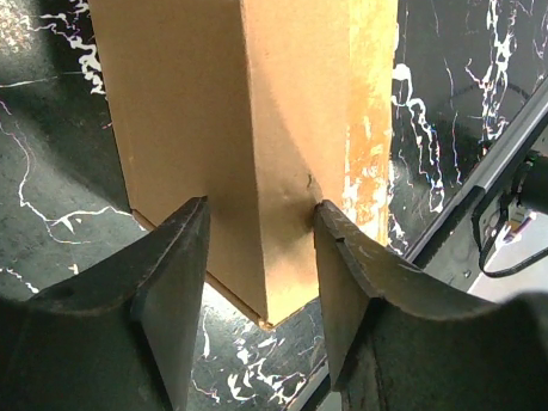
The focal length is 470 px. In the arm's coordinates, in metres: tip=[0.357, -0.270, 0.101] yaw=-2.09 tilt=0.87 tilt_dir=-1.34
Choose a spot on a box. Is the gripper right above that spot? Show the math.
Box: at (246, 66)
Going straight down, the gripper lands at: (259, 209)
Offset right in the picture ~ -0.016 m
Offset up in the picture ~ 0.048 m
Picture right, in the arm's axes = (cos(yaw), sin(yaw)) = (cos(-2.09), sin(-2.09)) = (-0.496, -0.868)
Picture up, in the arm's axes = (-sin(yaw), cos(yaw)) = (0.868, -0.496)
Move = offset right * picture right + offset up * picture up = -0.016 * (-0.496, -0.868) + 0.048 * (0.868, -0.496) = (0.050, -0.010) m
Target = tip + move = (0.357, -0.270) + (0.050, -0.010) = (0.407, -0.280) m
Distance to move = sqrt(0.050**2 + (-0.010)**2) = 0.051 m
Lined up (within 0.02 m)? 0.051 >= 0.02, so no
